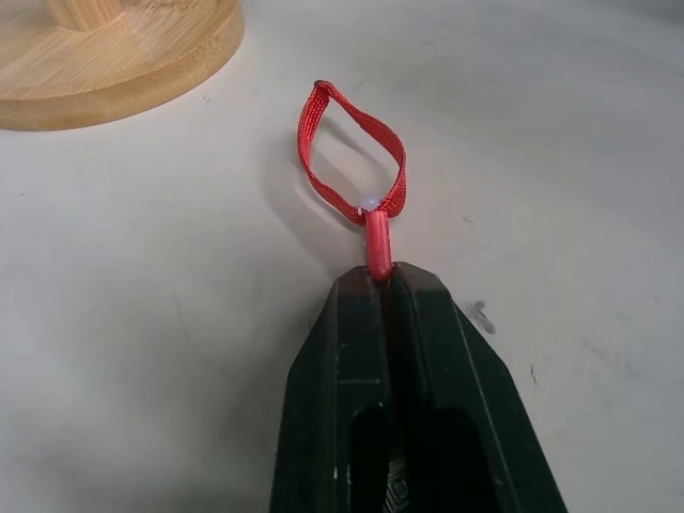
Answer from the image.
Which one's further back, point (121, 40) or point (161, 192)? Point (121, 40).
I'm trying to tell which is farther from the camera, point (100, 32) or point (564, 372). Farther: point (100, 32)
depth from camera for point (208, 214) Looks like 11.9 cm.
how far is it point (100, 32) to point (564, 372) The distance is about 19.2 cm.
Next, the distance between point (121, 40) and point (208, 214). 9.0 cm or so.
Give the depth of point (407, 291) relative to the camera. I'd say 8.1 cm.
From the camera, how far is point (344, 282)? Somewhere near 8.5 cm.
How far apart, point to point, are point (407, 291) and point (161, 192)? Roughly 8.4 cm in a straight line.
